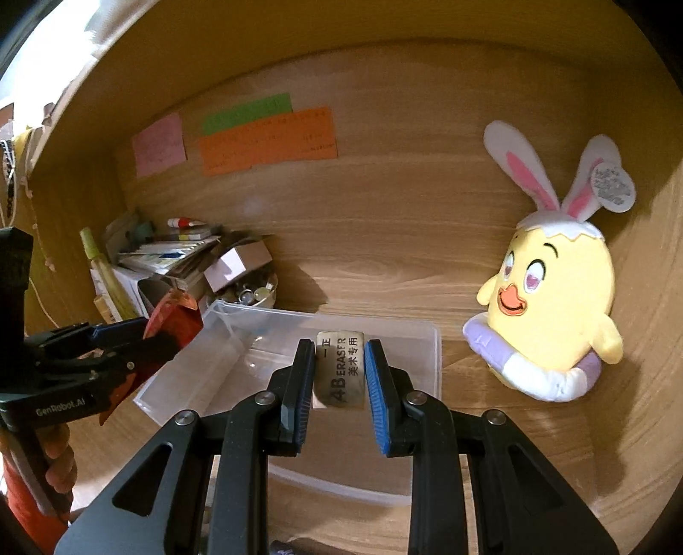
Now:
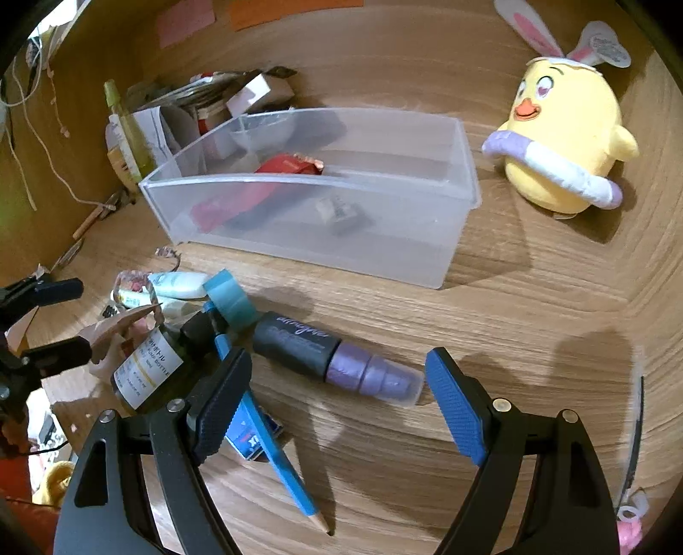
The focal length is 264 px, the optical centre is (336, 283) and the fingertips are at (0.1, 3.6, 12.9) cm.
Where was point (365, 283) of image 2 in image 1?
[344, 506]
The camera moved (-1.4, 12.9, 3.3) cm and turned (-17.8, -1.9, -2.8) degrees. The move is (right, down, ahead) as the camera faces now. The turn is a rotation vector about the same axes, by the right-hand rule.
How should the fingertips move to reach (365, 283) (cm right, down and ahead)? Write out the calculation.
Match in image 1: (344, 506)
Lens distortion: too large to triangulate
Estimated depth ≈ 17.9 cm
Right of the camera = (x − centre x) × depth ÷ focal length = (365 − 336) × 17.9 ÷ 264 = 2.0 cm
Down from the camera = (y − centre y) × depth ÷ focal length = (283 − 283) × 17.9 ÷ 264 = 0.0 cm
Offset = (right, down, depth) − fingertips = (2.0, 0.0, 17.9) − (0.1, 3.6, 12.9) = (1.9, -3.6, 5.0) cm
Would closing now pinch that exact spot? no
